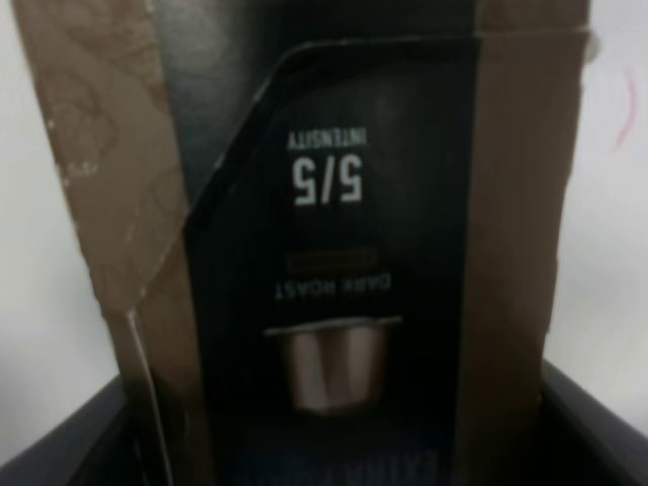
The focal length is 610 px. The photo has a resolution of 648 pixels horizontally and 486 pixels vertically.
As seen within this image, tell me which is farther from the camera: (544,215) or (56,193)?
(56,193)

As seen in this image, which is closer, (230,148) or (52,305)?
(230,148)

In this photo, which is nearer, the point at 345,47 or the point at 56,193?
the point at 345,47

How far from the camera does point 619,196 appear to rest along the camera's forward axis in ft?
0.667

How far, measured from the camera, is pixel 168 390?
0.090m

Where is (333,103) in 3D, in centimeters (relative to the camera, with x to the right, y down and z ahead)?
(0.1, -1.8, 7.8)

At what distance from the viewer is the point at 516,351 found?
9.4 cm

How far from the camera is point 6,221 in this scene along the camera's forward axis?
0.187 meters

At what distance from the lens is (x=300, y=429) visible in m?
0.094

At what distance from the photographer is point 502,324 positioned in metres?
0.092

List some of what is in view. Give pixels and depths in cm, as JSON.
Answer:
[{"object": "carton", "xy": [334, 203], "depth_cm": 8.2}]

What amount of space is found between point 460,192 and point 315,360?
0.104 ft

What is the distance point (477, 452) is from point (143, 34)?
0.259 feet

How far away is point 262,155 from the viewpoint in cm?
7.9

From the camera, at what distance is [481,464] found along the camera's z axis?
101mm

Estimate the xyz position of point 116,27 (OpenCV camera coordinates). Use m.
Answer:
(-0.024, -0.025, 0.073)

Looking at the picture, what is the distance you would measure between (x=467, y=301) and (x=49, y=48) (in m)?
0.064

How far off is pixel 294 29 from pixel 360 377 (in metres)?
0.049
